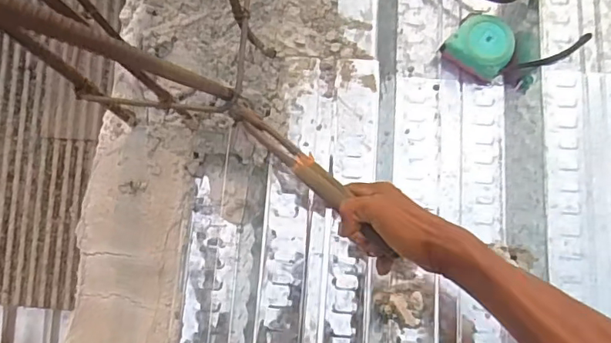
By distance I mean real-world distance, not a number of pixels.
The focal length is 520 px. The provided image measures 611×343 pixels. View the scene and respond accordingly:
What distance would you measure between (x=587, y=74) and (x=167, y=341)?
61.5 centimetres

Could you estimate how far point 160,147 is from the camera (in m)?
0.676

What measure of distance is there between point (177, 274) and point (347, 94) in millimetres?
309

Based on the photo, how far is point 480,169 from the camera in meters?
0.683

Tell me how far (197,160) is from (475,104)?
0.375 metres

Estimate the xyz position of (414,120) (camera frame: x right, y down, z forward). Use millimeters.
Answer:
(146, -68, 700)

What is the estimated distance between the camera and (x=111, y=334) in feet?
2.095

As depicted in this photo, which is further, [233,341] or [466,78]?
[466,78]

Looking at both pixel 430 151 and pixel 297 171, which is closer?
pixel 297 171

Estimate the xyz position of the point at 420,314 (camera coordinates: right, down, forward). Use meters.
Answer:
(0.140, 0.175, 0.641)

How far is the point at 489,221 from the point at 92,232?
50.4 cm

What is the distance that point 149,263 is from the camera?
0.651 m

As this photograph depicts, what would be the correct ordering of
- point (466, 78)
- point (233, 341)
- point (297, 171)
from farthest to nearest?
point (466, 78), point (233, 341), point (297, 171)

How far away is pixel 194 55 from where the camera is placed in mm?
688

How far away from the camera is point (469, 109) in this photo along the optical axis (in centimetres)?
70.3

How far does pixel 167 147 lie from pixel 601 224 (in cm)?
53.5

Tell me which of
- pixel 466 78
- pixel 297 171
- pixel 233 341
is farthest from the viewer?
pixel 466 78

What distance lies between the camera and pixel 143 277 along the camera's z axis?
64.9 cm

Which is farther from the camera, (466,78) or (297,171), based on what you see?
(466,78)

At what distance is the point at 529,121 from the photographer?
666 mm

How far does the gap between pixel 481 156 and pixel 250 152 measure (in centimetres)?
30.1

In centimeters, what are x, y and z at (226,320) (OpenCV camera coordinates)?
(-9.9, 18.5, 65.3)

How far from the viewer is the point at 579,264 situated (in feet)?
1.997
